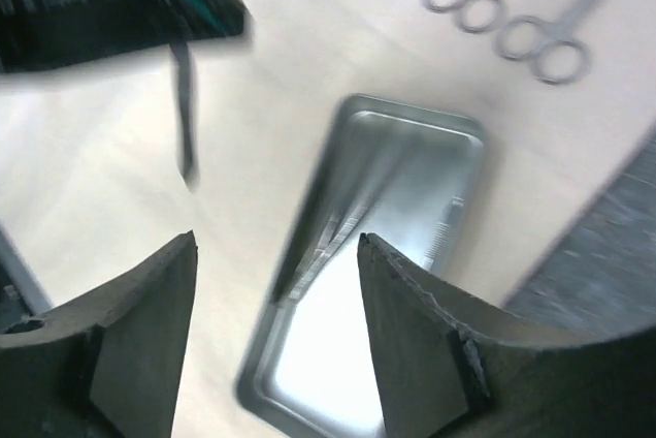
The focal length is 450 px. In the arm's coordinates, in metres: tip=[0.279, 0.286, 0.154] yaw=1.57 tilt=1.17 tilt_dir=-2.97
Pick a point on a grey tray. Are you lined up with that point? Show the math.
Grey tray: at (403, 154)
Spot straight below the gripper: (366, 271)
Offset right in the picture ≈ 0.028 m
Offset up in the picture ≈ 0.071 m
Picture right, in the arm's axes = (cos(yaw), sin(yaw)) = (cos(1.57), sin(1.57)) = (0.001, 1.000)
Picture up, in the arm's axes = (-sin(yaw), cos(yaw)) = (-1.000, 0.001)
Move = offset right × picture right + offset up × picture up = 0.028 × (0.001, 1.000) + 0.071 × (-1.000, 0.001) = (-0.071, 0.028) m
New position = tip + move = (0.279, 0.286) + (-0.071, 0.028) = (0.208, 0.314) m
Length of the move = √((-0.071)² + 0.028²) = 0.076 m
Lined up (within 0.02 m)? 0.076 ≥ 0.02, so no
